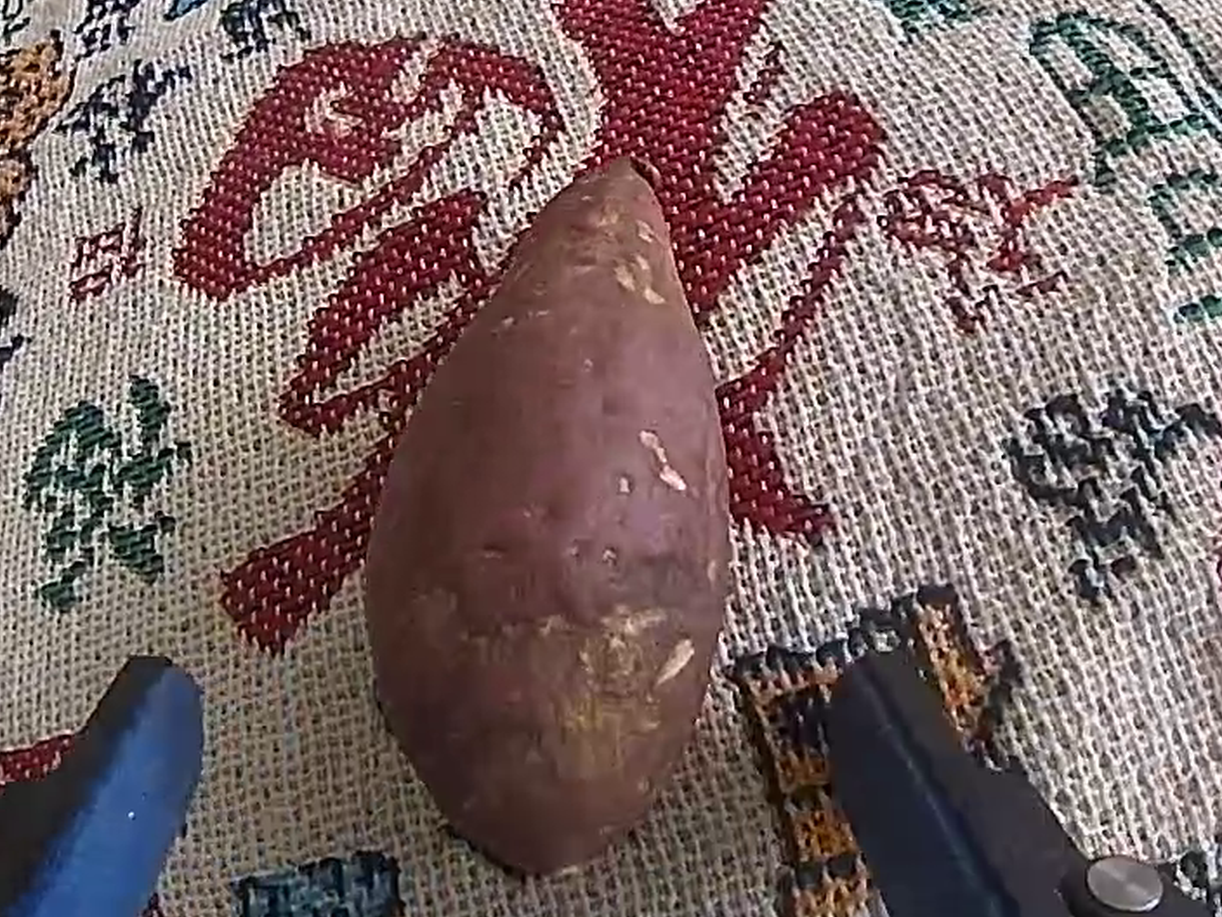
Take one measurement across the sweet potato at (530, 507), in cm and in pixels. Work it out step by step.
Actual span ~ 3.7 cm
Endpoints: (385, 474), (732, 554)
Span in the image = sqrt((732 - 385)**2 + (554 - 474)**2) = 356 px
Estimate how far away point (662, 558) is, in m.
0.099
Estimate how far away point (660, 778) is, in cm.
9.9
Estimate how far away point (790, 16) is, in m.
0.173
